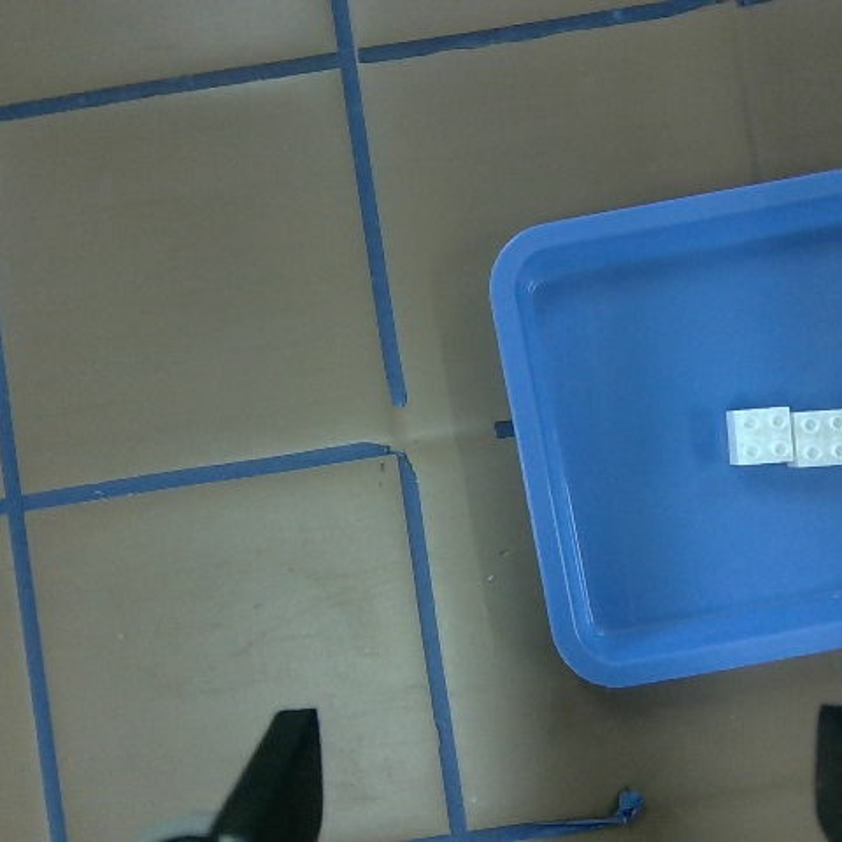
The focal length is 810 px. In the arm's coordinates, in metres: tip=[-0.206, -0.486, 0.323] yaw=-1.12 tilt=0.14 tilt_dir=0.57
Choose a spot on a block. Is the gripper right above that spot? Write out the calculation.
Block: pixel (760, 439)
Where the gripper would land: (542, 541)
Error right in the picture ~ 0.127 m
Error up in the picture ~ 0.056 m
Picture right, in the arm's axes = (cos(yaw), sin(yaw)) = (cos(-1.12), sin(-1.12)) = (0.436, -0.900)
Picture up, in the arm's axes = (-sin(yaw), cos(yaw)) = (0.900, 0.436)
Move = error right * picture right + error up * picture up = 0.127 * (0.436, -0.900) + 0.056 * (0.900, 0.436) = (0.106, -0.090) m
New position = tip + move = (-0.206, -0.486) + (0.106, -0.090) = (-0.100, -0.576) m
Distance to move = sqrt(0.106**2 + (-0.090)**2) = 0.139 m
Lined up (within 0.02 m)? 0.139 >= 0.02, so no
